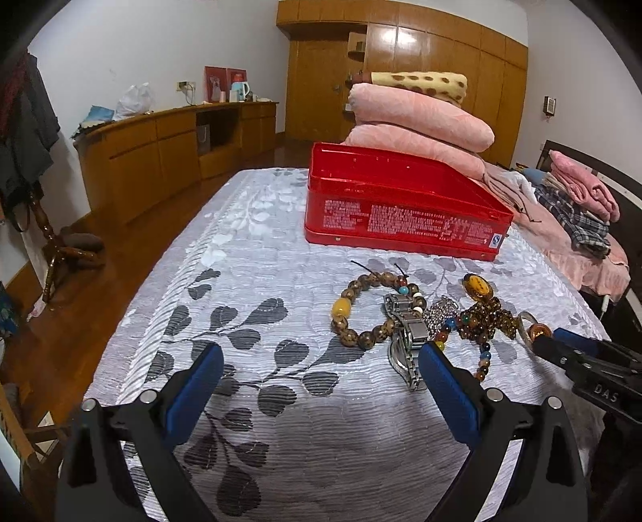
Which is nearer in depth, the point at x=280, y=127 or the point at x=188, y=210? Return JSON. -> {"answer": "point at x=188, y=210"}
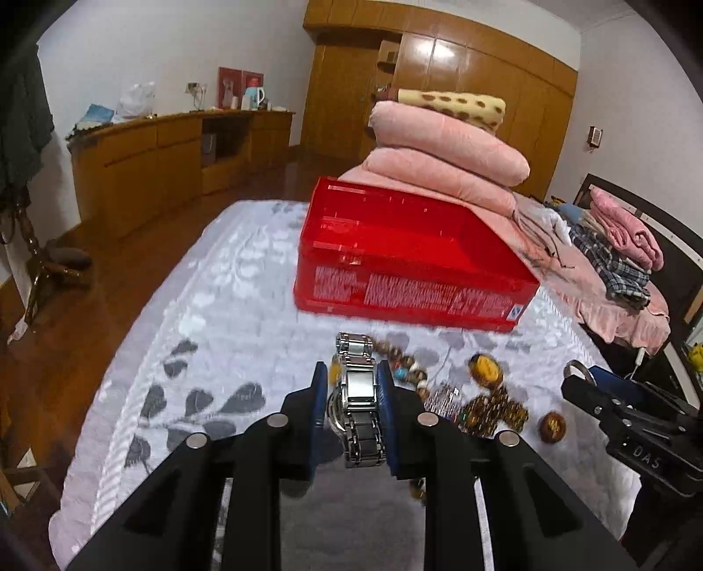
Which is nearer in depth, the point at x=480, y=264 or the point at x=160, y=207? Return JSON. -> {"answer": "point at x=480, y=264"}
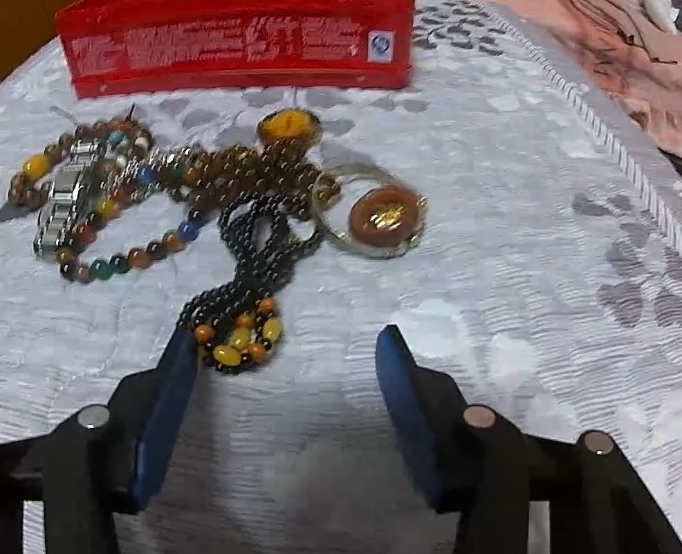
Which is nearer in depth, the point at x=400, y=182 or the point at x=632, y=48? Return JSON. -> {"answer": "point at x=400, y=182"}
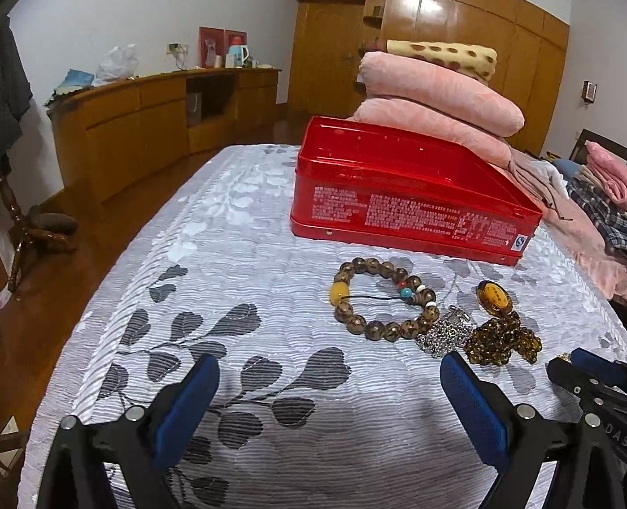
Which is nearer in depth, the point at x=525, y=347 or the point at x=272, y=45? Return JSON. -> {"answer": "point at x=525, y=347"}
